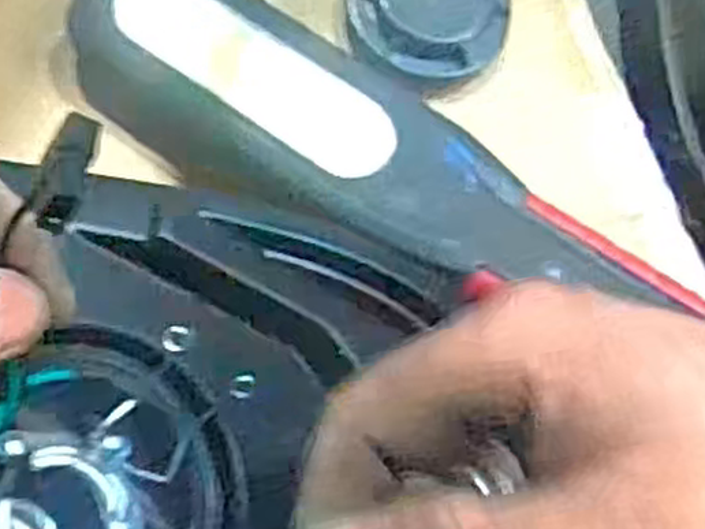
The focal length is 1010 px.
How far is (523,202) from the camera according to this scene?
384mm

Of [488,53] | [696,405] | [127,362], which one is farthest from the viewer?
[488,53]

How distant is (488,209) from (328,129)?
68 millimetres

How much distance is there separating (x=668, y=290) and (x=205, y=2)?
20.7 centimetres

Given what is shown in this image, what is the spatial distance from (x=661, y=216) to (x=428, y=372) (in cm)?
25.7

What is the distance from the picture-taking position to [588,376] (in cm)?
19.8

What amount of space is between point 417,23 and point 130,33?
11.6cm

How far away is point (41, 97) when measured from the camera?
0.42 meters

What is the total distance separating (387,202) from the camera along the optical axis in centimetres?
38.4

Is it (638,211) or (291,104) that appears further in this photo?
(638,211)

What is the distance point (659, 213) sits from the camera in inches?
17.26

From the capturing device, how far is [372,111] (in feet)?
1.28

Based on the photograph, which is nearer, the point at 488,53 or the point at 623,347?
the point at 623,347

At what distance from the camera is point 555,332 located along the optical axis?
20.4 centimetres

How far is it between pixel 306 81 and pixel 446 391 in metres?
0.21

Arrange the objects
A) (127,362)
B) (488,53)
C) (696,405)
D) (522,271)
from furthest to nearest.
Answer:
(488,53), (522,271), (127,362), (696,405)

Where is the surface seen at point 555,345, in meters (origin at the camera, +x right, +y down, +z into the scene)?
(0.039, 0.015, 0.203)

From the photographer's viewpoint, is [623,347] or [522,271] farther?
[522,271]

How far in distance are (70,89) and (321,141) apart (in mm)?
115

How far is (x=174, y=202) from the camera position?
0.28m

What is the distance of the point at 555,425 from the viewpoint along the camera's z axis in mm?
199

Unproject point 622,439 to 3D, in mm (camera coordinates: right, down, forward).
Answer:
(49, 32, 192)

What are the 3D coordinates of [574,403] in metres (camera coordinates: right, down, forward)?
(0.042, 0.026, 0.198)
